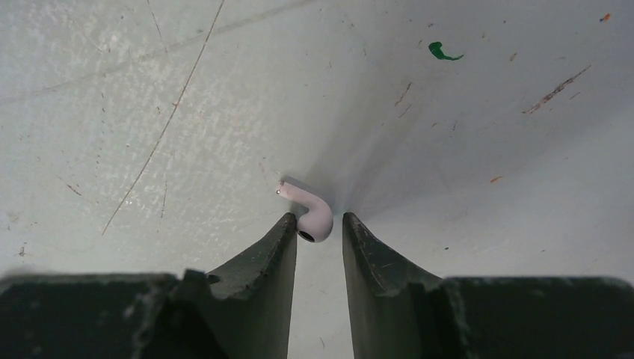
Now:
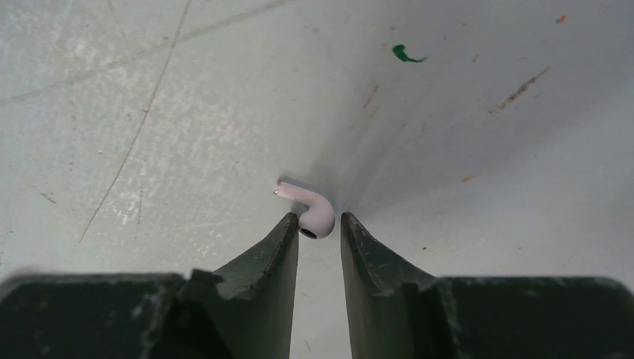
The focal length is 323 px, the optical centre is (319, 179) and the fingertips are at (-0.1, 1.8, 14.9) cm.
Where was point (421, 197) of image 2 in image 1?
[447, 197]
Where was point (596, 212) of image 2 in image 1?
[623, 216]
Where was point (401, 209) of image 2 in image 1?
[426, 208]
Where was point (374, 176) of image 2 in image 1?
[401, 175]
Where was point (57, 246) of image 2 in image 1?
[80, 238]
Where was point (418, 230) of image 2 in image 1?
[441, 230]
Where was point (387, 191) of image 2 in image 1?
[413, 189]
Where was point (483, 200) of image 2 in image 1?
[509, 201]
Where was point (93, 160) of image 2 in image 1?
[120, 153]
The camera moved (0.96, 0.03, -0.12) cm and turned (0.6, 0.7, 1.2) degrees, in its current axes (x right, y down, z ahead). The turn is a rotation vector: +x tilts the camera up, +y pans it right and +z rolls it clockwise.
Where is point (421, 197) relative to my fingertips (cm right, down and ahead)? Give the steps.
In image 1: (447, 197)
Lens distortion: small
Without the rotation = (447, 197) rotated by (-0.6, -0.7, -1.2) degrees = (443, 198)
Parallax in x = 443 - 421 = 22 px
Pixels from centre = 443 - 319 = 124 px
Depth = (focal length * move right - pixels from centre * move ahead) / parallax = (323 * 0.96 - 124 * (-0.12)) / 22 = (310.08 - (-14.88)) / 22 = 324.96 / 22 = 14.8 cm
Right of the camera = (x - centre x) * depth / focal length = (421 - 319) * 14.8 / 323 = 4.7 cm
Down from the camera = (y - centre y) * depth / focal length = (197 - 179) * 14.8 / 323 = 0.8 cm
From the fingertips = (right, down, depth) - fingertips = (4.7, 0.8, 14.8) - (-0.1, 1.8, 14.9) = (4.8, -1.0, -0.1) cm
Between the fingers? maybe
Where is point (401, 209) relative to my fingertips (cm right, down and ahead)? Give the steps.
In image 1: (426, 208)
Lens distortion: small
Without the rotation = (426, 208) rotated by (-0.6, -0.7, -1.2) degrees = (422, 209)
Parallax in x = 422 - 401 = 21 px
Pixels from centre = 422 - 319 = 103 px
Depth = (focal length * move right - pixels from centre * move ahead) / parallax = (323 * 0.96 - 103 * (-0.12)) / 21 = (310.08 - (-12.36)) / 21 = 322.44 / 21 = 15.4 cm
Right of the camera = (x - centre x) * depth / focal length = (401 - 319) * 15.4 / 323 = 3.9 cm
Down from the camera = (y - centre y) * depth / focal length = (209 - 179) * 15.4 / 323 = 1.4 cm
From the fingertips = (right, down, depth) - fingertips = (3.9, 1.4, 15.4) - (-0.1, 1.8, 14.9) = (4.0, -0.4, 0.5) cm
Between the fingers? maybe
